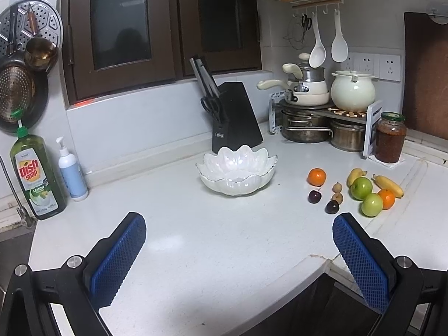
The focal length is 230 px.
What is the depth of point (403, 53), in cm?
56.1
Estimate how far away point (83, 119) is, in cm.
54.4
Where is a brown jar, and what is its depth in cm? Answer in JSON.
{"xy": [392, 131], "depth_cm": 55.9}
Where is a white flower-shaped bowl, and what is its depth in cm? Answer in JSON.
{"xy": [249, 167], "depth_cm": 61.7}
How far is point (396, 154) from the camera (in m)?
0.578
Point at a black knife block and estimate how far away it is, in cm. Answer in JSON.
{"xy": [236, 129], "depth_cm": 73.2}
